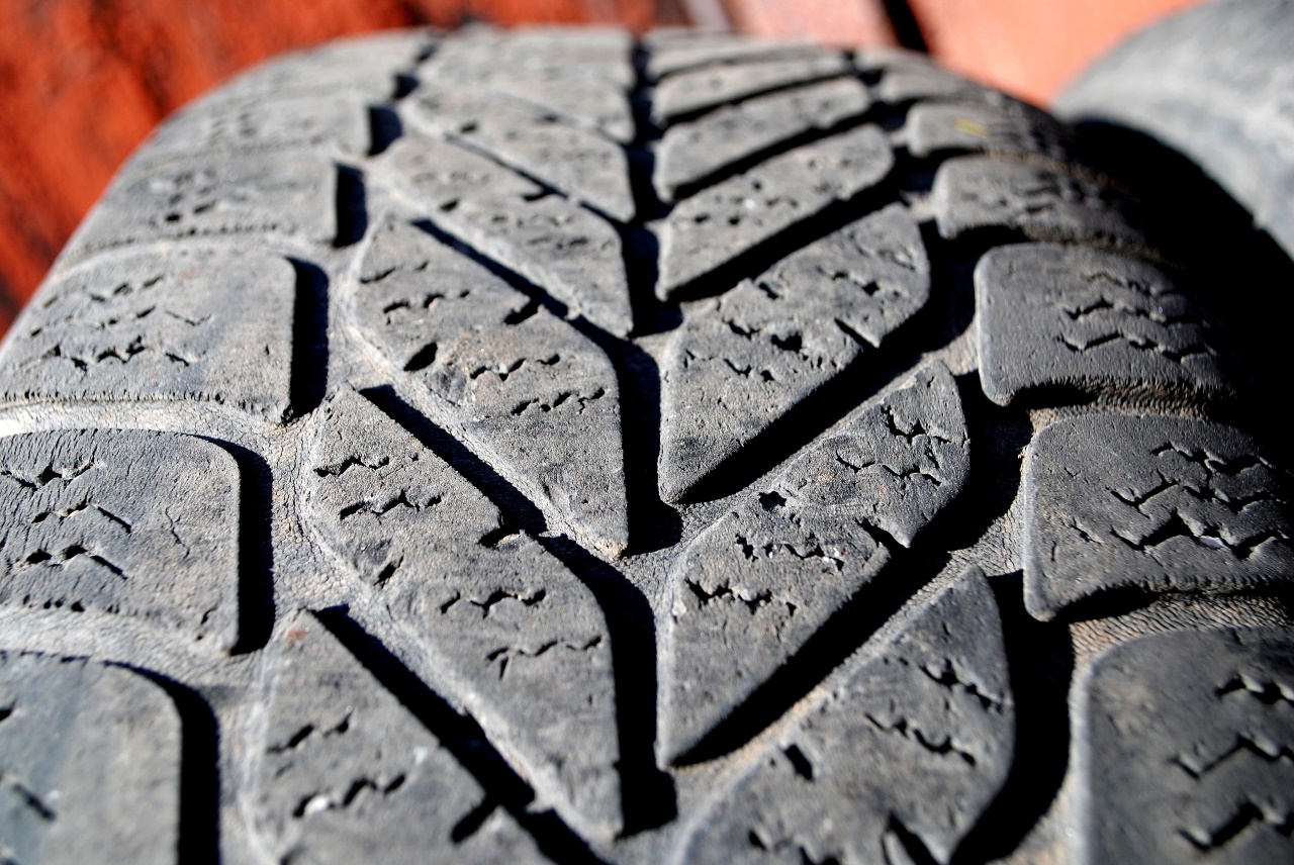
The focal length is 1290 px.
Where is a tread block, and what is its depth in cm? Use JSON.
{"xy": [477, 608], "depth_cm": 13.3}
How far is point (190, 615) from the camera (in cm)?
13.3
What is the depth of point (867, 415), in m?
0.15
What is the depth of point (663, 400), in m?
0.15
